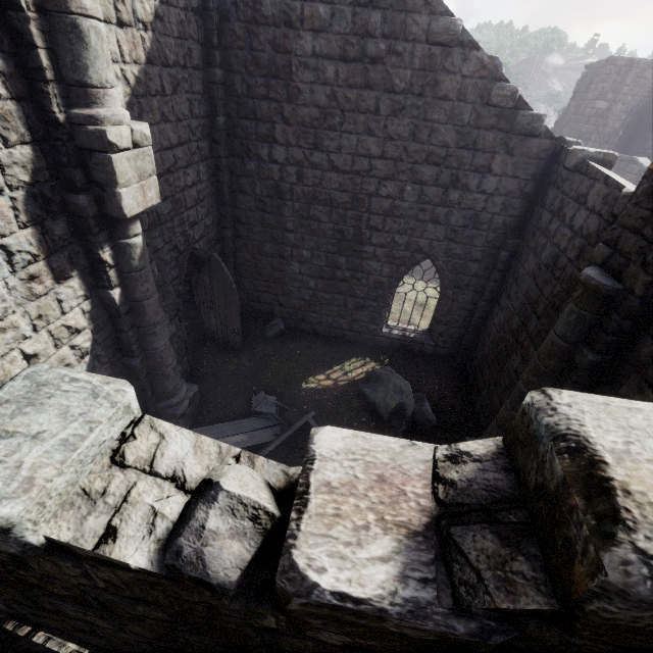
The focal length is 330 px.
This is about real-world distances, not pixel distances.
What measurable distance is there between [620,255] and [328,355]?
26.3ft

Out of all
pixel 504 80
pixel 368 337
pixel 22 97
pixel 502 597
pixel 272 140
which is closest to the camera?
pixel 502 597

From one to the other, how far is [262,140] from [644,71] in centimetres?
2422

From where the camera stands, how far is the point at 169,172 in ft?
23.9

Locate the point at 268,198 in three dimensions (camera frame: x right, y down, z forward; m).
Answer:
(-1.71, -3.81, 9.71)

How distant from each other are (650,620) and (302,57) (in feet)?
33.0

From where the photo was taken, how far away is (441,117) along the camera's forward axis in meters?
7.96

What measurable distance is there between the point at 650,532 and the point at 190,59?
9968mm

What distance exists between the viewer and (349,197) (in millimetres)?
9305

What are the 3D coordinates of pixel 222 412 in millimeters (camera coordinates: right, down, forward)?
(-2902, 2416, 9148)

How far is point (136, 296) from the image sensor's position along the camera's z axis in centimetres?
627

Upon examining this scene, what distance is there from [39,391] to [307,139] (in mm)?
8715

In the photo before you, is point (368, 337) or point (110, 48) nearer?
point (110, 48)

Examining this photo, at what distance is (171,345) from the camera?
8.11 m

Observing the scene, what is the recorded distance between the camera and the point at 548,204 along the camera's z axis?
7973 mm

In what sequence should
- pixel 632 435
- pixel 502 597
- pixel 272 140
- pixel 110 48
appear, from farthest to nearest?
pixel 272 140, pixel 110 48, pixel 632 435, pixel 502 597

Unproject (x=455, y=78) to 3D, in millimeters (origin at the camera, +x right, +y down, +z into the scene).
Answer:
(2973, -5722, 7520)

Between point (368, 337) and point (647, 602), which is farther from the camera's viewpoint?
point (368, 337)

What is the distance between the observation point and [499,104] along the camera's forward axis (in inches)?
300

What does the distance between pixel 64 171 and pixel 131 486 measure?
509 cm

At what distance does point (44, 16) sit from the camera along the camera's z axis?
13.0 ft

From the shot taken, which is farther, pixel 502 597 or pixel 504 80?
pixel 504 80

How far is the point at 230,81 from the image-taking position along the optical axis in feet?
27.1
